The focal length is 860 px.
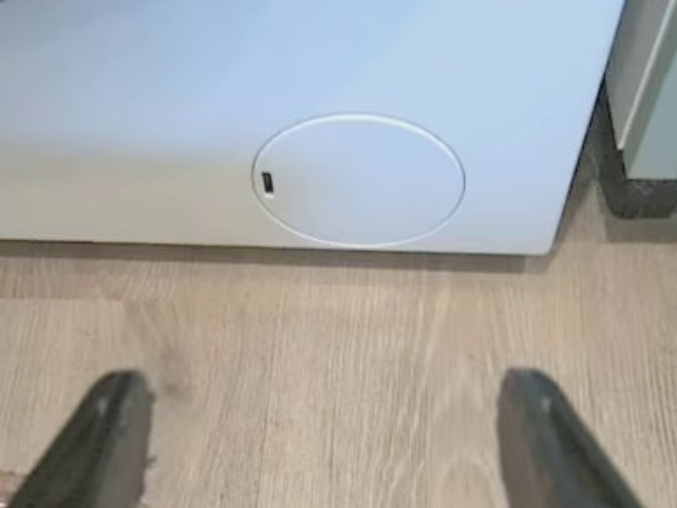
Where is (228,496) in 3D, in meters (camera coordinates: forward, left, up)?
(0.459, 0.060, -0.129)

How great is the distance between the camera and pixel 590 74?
14.90 inches

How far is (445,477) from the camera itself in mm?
463

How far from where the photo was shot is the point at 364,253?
539 mm

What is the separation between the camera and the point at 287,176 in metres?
0.446

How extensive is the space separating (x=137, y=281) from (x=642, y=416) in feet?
1.002

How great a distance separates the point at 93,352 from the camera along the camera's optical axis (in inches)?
19.95

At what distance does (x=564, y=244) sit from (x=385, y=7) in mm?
245

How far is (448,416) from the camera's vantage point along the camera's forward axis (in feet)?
1.578

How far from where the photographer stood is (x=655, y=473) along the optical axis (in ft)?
1.517

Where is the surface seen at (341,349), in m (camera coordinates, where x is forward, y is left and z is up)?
(0.504, -0.001, -0.055)

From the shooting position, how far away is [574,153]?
16.66 inches

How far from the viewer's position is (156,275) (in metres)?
0.533

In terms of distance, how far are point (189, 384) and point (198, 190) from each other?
11.5 cm

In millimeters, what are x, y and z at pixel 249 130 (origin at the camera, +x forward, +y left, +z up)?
(415, 44, 60)
